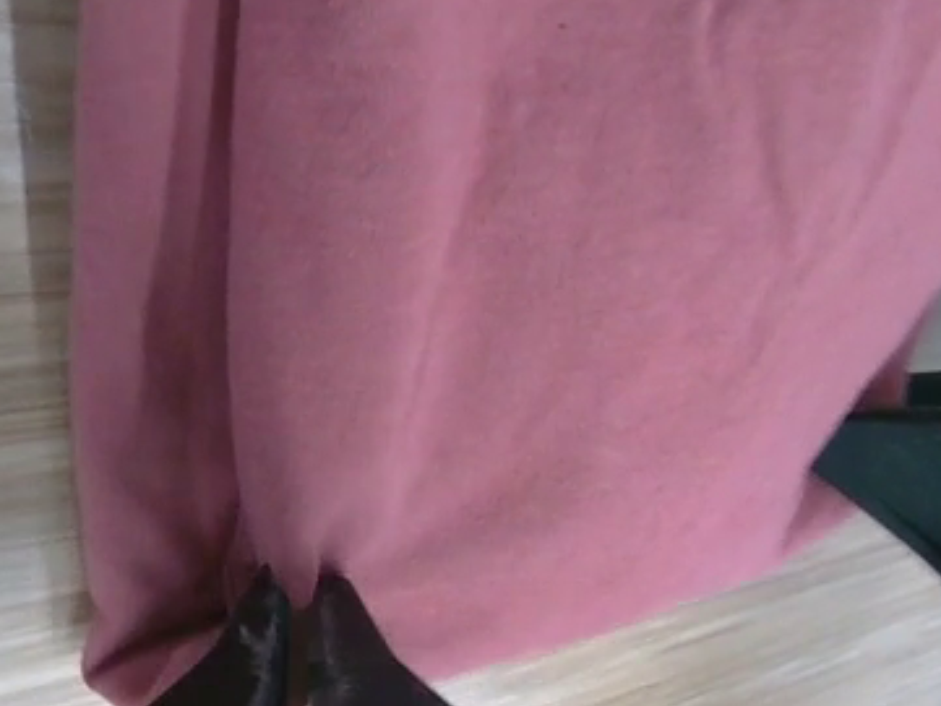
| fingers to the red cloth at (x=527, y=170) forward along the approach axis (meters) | 0.046 |
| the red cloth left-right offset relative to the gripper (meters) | 0.033 right |
